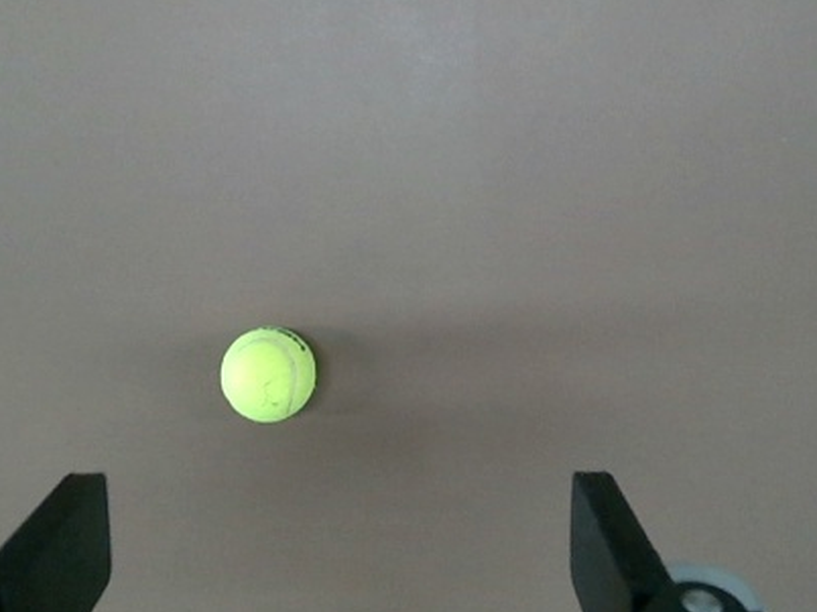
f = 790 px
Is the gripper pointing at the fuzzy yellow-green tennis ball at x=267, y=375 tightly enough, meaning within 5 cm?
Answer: No
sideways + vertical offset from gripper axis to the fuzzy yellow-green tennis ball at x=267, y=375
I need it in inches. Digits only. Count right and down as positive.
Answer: (-2.9, 3.6)
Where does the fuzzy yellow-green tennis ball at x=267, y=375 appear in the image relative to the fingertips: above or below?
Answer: Above
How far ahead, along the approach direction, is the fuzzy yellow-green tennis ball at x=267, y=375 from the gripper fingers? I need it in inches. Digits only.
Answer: 14.0
